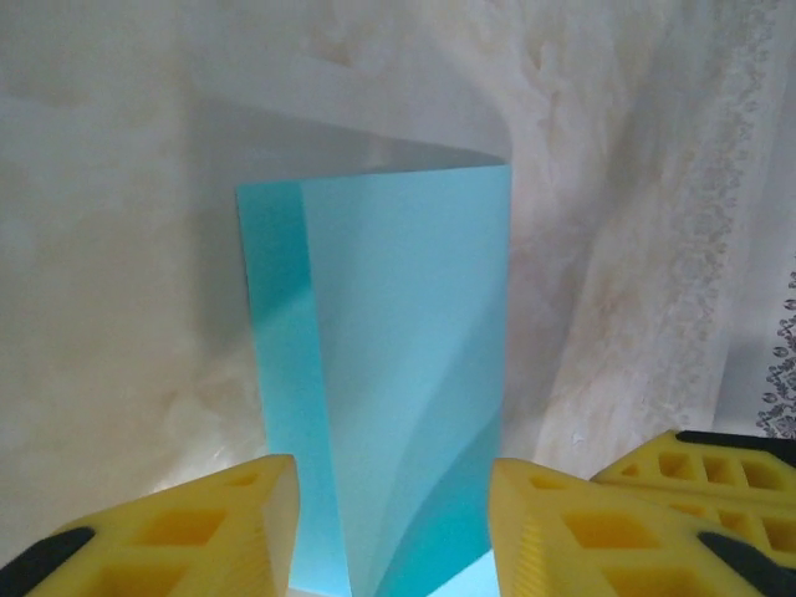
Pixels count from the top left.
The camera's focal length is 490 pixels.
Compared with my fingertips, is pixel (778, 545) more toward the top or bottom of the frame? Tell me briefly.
Pixel (778, 545) is closer to the bottom edge than the fingertips.
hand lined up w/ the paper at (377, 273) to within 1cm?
Nope
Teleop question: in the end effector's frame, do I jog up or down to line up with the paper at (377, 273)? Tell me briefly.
It's up in the gripper's frame.
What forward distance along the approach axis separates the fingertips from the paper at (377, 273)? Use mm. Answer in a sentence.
Measured along the approach axis, the fingertips are short of the paper at (377, 273) by 29mm.
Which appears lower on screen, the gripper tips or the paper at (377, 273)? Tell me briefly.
In the photo, the gripper tips appear lower than the paper at (377, 273).
